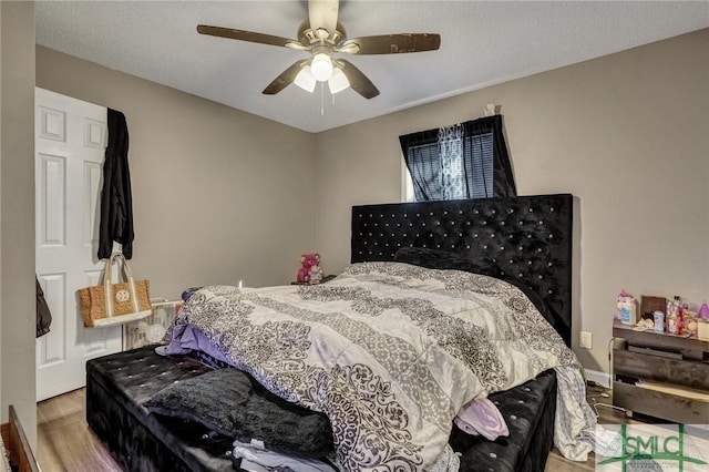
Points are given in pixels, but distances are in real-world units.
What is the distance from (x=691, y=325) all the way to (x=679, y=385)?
0.37 meters

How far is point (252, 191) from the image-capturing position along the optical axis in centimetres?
393

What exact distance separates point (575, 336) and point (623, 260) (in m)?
0.68

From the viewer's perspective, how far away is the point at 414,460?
1.07 m

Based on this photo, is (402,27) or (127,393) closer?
(127,393)

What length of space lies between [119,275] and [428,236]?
2.70 metres

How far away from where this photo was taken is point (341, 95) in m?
3.43

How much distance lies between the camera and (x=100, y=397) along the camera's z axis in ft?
6.29

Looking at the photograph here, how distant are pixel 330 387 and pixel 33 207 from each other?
4.13ft

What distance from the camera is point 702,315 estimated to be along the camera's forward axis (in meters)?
2.15

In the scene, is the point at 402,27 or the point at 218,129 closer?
the point at 402,27

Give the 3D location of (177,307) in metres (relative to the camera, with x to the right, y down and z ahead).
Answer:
(-1.54, 0.62, 3.07)

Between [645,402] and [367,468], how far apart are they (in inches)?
82.1

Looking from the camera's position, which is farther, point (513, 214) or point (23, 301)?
point (513, 214)

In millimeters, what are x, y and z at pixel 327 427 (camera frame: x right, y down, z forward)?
(-91, 638, 1175)

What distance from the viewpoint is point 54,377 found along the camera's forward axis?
2.48 metres

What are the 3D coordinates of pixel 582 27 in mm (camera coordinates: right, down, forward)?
(1475, -1353, 2279)

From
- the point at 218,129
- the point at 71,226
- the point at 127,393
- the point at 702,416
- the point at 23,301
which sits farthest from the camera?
the point at 218,129

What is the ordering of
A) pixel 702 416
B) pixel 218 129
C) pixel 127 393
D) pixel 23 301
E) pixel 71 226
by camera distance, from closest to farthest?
pixel 23 301 < pixel 127 393 < pixel 702 416 < pixel 71 226 < pixel 218 129

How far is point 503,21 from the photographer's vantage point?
2.22 m

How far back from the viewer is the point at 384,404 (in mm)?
1248

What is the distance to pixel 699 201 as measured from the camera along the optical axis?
7.50 feet

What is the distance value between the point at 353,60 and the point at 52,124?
220 cm
